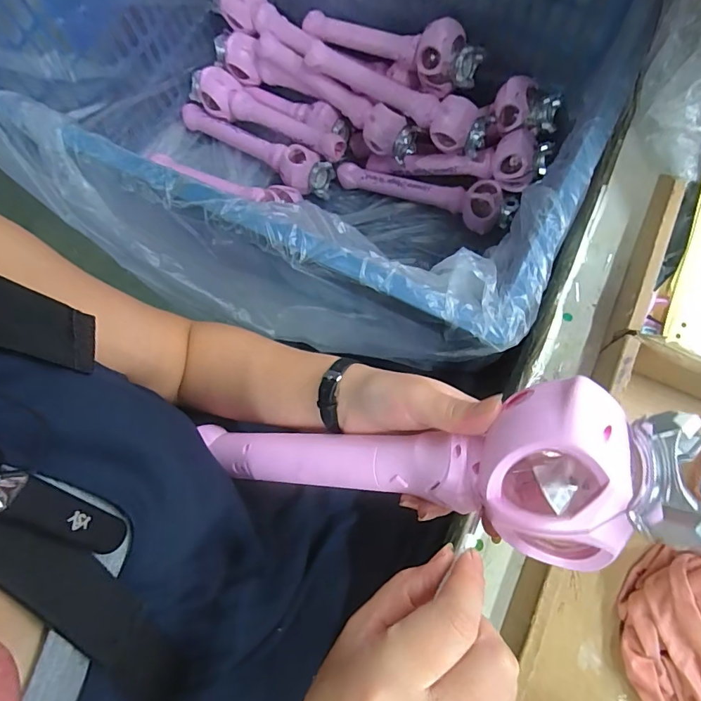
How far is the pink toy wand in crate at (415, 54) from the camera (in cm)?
75.6
